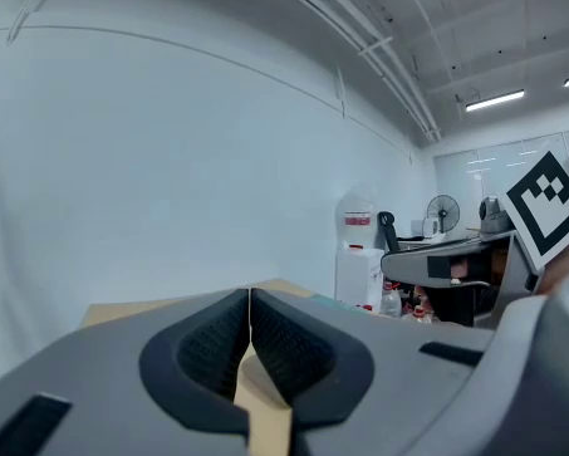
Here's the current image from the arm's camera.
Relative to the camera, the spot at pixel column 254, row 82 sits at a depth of 110 centimeters.
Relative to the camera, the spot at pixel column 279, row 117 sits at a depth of 127 centimeters.
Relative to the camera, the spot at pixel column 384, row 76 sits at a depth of 200 centimeters.
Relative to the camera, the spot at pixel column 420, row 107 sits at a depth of 297 centimeters.
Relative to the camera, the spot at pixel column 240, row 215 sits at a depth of 109 centimeters.
